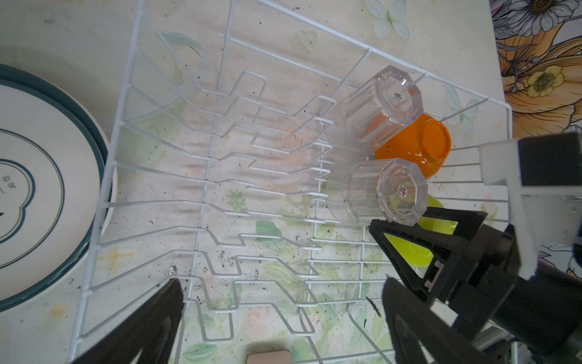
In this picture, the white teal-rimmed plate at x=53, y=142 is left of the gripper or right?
left

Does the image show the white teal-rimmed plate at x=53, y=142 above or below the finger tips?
above

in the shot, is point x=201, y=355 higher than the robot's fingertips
no

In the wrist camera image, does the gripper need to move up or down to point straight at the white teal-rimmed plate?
up

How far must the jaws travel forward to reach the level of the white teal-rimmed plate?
12.5 centimeters

